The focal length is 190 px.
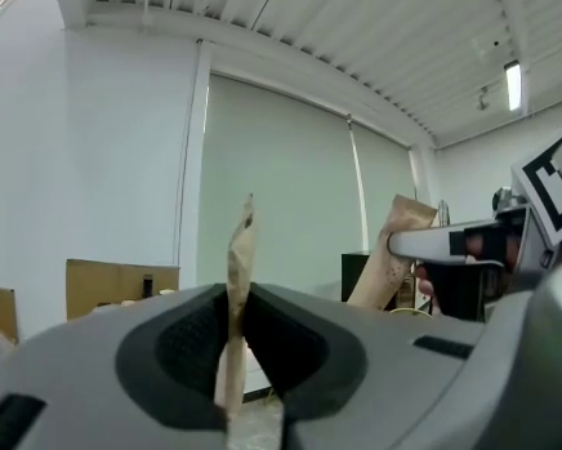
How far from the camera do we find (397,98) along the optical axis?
88.40 inches

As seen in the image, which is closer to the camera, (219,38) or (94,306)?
(94,306)

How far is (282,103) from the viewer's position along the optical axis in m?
1.656

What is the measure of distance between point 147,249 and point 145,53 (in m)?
1.380

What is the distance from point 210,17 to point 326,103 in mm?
1450

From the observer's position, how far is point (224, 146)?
1.316 m

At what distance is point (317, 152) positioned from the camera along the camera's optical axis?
6.010ft

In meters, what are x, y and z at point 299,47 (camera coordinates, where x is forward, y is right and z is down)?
(1.407, 0.272, -1.641)

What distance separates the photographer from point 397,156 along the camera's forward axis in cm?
281.3

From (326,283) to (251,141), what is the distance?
1386mm

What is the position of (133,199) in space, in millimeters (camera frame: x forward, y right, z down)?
(844, -785, -117)

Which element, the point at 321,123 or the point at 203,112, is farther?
the point at 321,123

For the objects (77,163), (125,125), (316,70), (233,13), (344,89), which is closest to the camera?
(77,163)

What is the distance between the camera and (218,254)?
4.135ft

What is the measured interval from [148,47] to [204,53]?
1.427 ft

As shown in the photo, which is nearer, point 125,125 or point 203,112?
point 125,125

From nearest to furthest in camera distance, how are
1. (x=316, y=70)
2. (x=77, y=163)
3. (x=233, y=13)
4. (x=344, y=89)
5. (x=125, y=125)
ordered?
(x=77, y=163) → (x=125, y=125) → (x=233, y=13) → (x=316, y=70) → (x=344, y=89)

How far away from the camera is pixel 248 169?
4.632 ft

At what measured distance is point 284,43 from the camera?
1.348 metres

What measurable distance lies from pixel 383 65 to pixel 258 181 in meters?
1.921

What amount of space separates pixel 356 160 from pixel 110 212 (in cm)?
235.3

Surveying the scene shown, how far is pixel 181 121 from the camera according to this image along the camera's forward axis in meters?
0.988

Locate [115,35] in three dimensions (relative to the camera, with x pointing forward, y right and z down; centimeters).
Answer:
(66.2, -114.5, -138.3)
